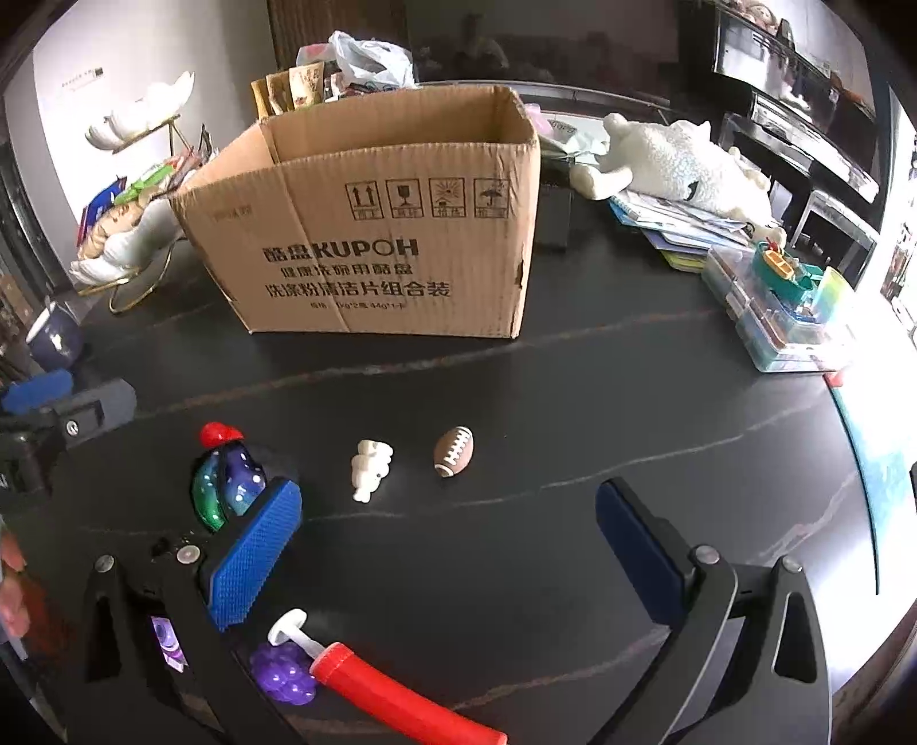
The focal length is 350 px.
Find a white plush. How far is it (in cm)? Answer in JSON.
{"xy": [673, 161], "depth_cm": 30.5}
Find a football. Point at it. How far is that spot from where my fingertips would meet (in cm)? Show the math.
Where the fingertips would meet: at (453, 470), depth: about 12.9 cm
Football: at (453, 451), depth: about 18.9 cm
Forward = object depth - fingertip depth = 18.9 - 12.9 = 6.0 cm
Right of the fingertips: about 0.1 cm
Down from the fingertips: about 0.6 cm
Total distance = sqrt(forward^2 + right^2 + down^2) = sqrt(6.0^2 + 0.1^2 + 0.6^2) = 6.0 cm
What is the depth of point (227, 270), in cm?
21.5
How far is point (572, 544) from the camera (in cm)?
17.0
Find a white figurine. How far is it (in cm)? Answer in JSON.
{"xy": [371, 461], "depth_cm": 18.9}
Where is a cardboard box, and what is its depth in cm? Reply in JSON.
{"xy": [383, 213], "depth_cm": 17.1}
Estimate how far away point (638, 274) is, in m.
0.309
